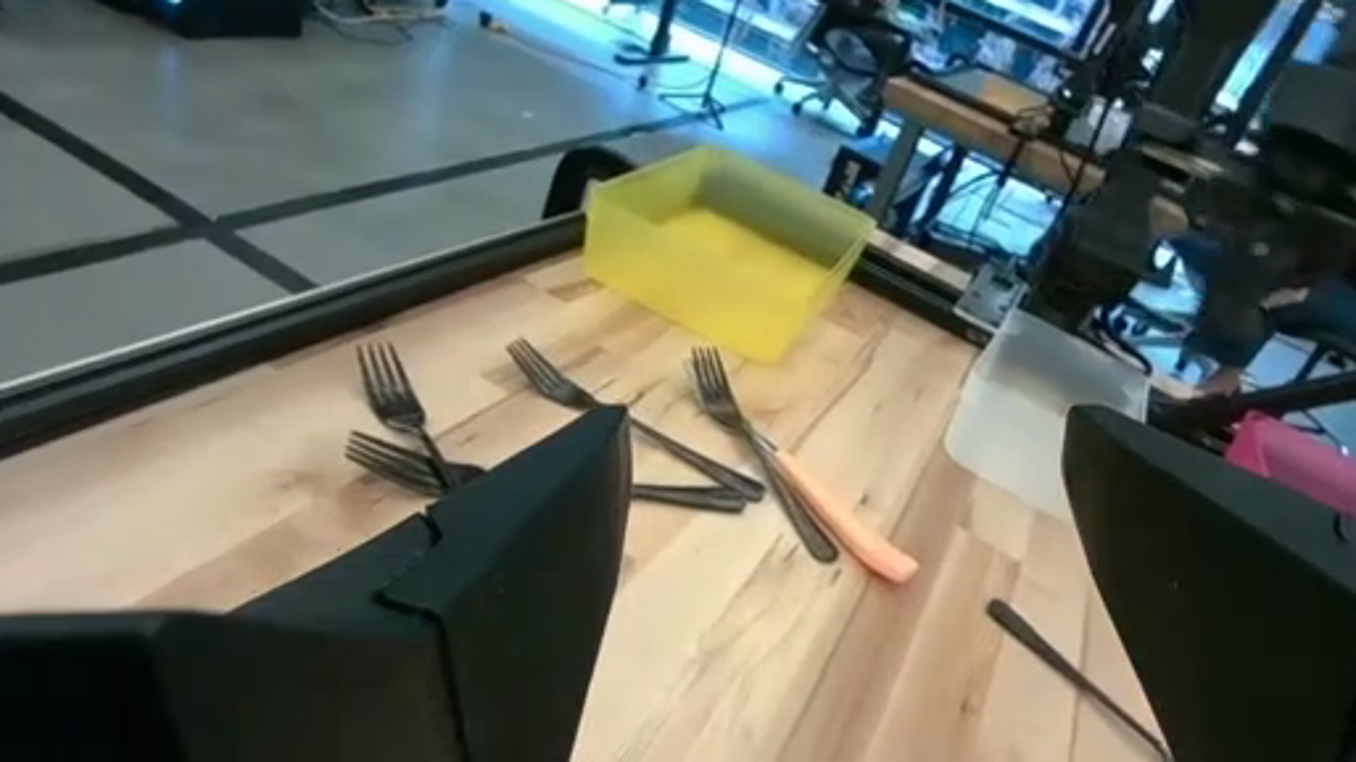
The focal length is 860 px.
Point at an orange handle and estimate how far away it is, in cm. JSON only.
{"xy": [863, 541], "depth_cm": 47.6}
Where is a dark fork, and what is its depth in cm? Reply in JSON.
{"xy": [547, 381], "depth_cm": 51.7}
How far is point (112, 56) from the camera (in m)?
2.523
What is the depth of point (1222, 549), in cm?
7.5
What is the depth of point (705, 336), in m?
0.637
